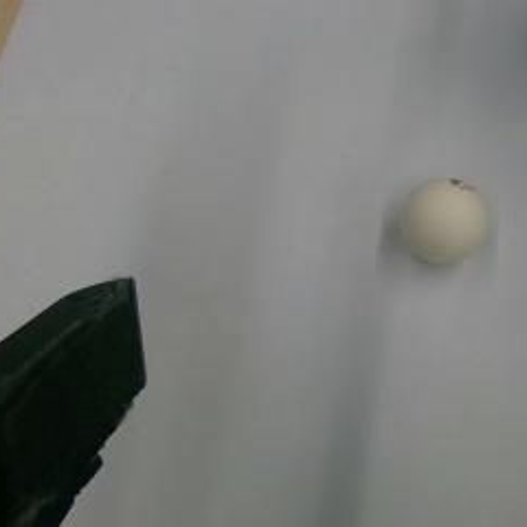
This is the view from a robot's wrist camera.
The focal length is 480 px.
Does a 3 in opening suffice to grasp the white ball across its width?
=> Yep
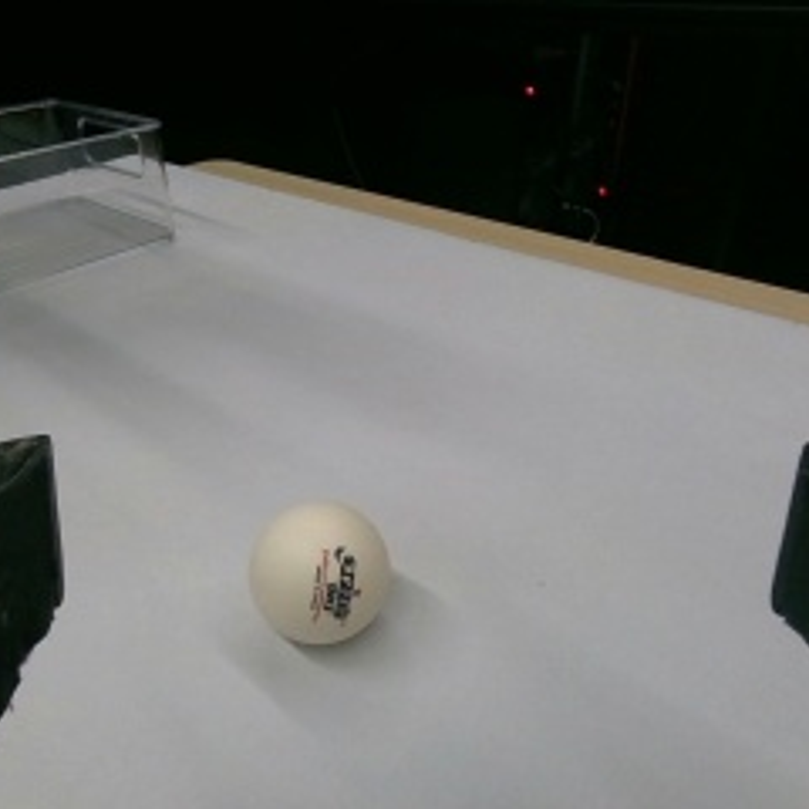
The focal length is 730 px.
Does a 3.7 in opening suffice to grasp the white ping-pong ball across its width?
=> Yep
